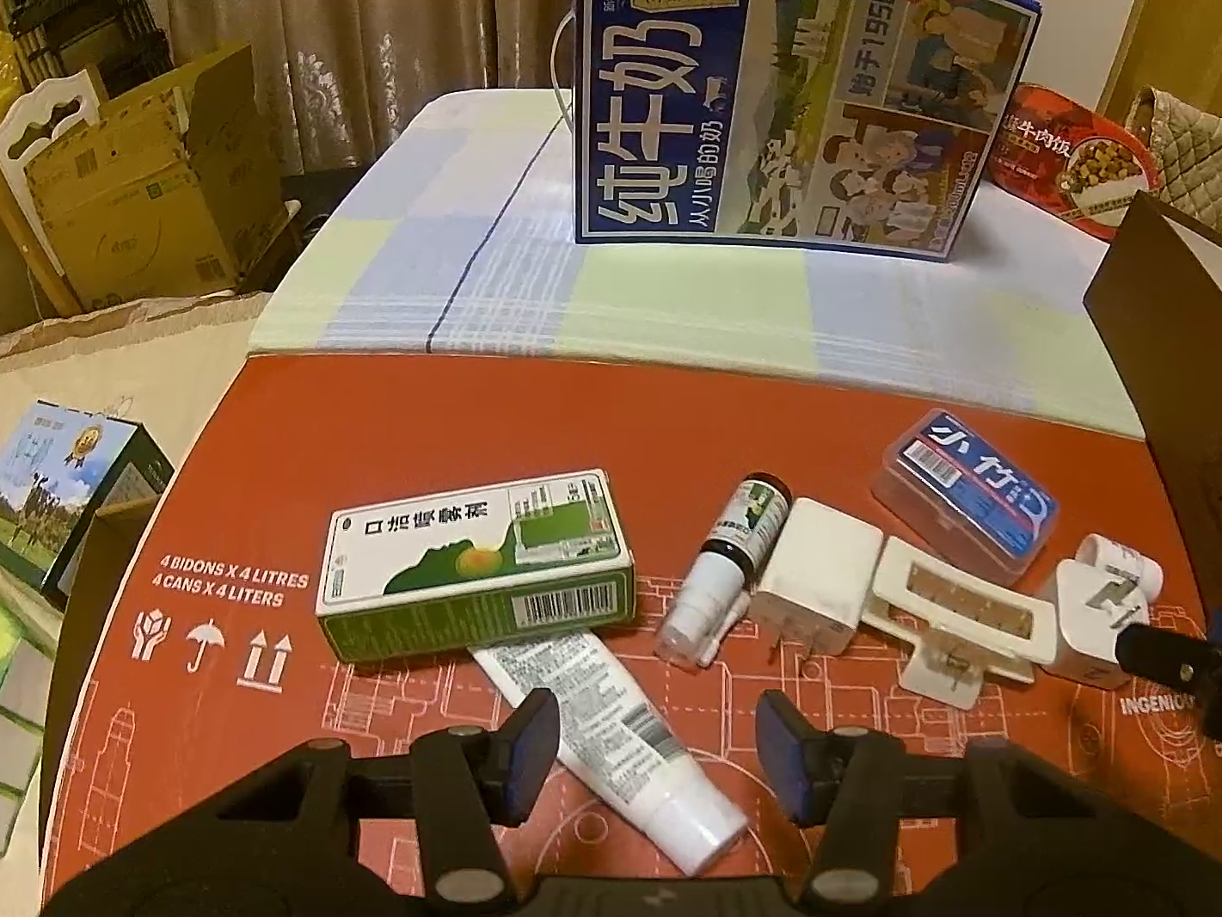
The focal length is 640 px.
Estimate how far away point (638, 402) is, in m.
0.32
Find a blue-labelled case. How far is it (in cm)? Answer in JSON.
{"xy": [970, 500], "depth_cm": 26.1}
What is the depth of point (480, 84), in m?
1.16
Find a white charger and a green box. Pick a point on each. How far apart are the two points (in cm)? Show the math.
White charger: at (815, 577), depth ≈ 24.0 cm
Green box: at (480, 564), depth ≈ 21.7 cm
Offset across the image ≈ 12.2 cm
Depth offset = 24.0 - 21.7 = 2.3 cm
Straight-line distance = √(offset across the image² + depth offset²) = √(12.2² + 2.3²) = 12.4 cm
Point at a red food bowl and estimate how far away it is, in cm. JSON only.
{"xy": [1073, 164], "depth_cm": 46.4}
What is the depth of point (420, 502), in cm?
23.9
